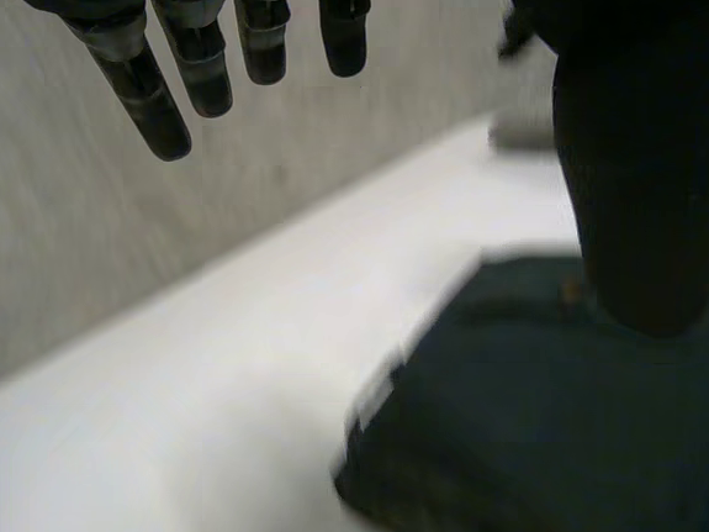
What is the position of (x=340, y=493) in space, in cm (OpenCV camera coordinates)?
(-0.7, 12.6, 26.6)

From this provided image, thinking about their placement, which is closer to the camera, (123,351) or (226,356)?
(226,356)

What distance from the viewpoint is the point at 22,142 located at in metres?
0.540

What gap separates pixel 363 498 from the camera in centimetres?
25.7

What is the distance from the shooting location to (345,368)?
0.364 m

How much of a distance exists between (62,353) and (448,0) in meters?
0.826

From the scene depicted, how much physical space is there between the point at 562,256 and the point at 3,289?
0.595 m

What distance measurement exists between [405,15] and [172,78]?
16.31 inches

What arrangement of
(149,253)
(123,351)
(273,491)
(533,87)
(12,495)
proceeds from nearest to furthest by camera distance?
(273,491)
(12,495)
(123,351)
(149,253)
(533,87)

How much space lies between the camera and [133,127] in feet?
1.975

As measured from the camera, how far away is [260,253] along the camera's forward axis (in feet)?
2.181

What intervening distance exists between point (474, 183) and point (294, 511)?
466 millimetres

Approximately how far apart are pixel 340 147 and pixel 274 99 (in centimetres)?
13.4

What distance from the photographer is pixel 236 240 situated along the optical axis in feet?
2.320

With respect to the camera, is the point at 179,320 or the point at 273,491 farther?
the point at 179,320

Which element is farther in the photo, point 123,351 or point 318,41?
point 318,41

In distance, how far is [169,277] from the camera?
2.167 feet

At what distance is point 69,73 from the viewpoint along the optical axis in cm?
55.4

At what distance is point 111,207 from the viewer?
0.603 m

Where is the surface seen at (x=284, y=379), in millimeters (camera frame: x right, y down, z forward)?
(-55, 89, 380)

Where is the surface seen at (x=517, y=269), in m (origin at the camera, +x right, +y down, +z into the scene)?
(0.135, 0.003, 0.398)

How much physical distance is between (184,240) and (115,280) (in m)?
0.101

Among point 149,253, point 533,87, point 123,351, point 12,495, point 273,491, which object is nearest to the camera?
point 273,491
